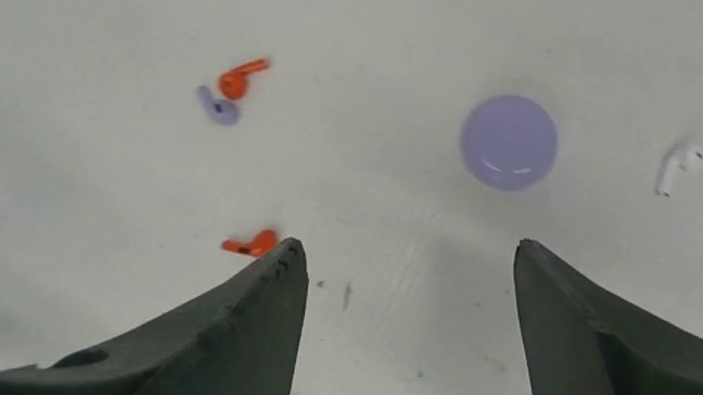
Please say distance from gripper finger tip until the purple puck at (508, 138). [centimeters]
Roughly 15.8 centimeters.
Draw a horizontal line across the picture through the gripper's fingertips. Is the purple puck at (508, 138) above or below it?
Above.
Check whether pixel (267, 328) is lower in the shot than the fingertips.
Yes.
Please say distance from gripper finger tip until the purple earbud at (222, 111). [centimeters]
Roughly 22.0 centimeters.
